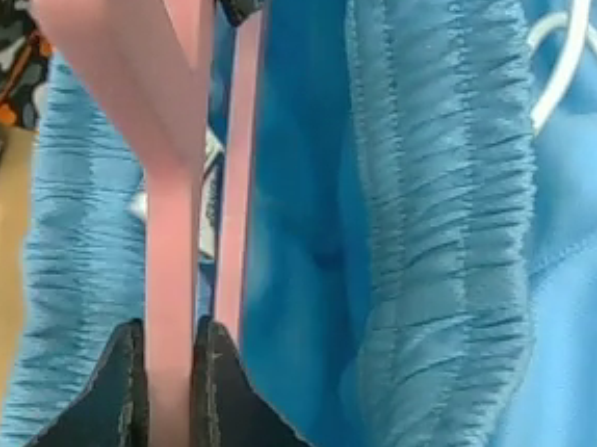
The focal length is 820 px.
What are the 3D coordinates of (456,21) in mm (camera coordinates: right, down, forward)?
(34, -44, 184)

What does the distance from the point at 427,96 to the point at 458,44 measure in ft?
0.042

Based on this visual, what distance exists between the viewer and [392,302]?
196 millimetres

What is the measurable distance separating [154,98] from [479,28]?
0.356 ft

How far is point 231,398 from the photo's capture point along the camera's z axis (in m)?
0.105

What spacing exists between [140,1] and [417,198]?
0.116 metres

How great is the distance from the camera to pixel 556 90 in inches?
11.53

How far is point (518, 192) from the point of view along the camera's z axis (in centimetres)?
17.7

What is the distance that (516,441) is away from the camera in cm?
29.3

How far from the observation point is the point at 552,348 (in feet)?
0.975

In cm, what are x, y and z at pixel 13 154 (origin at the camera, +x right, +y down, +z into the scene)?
(-23.5, -5.7, 64.9)

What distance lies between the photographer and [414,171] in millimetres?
190

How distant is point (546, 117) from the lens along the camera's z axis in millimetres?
296

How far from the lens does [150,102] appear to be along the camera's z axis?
0.091 metres

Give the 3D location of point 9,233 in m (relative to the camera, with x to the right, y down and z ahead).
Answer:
(-0.233, 0.008, 0.634)

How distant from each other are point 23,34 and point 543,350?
38.4cm

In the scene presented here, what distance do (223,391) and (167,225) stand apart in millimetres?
24

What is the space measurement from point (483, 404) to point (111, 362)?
0.088m
